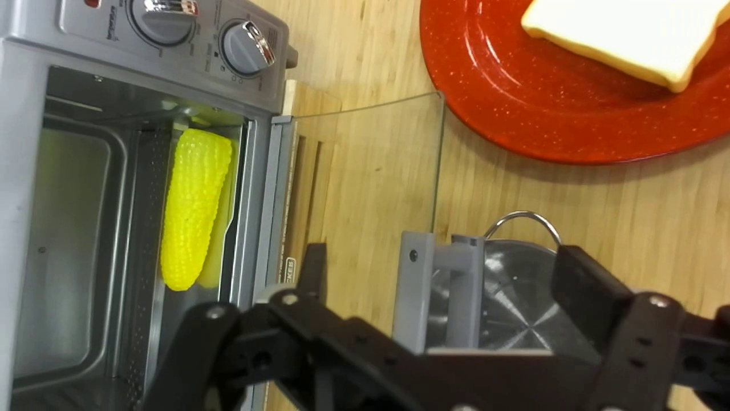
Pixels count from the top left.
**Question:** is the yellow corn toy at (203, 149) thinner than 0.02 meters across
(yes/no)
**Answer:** No.

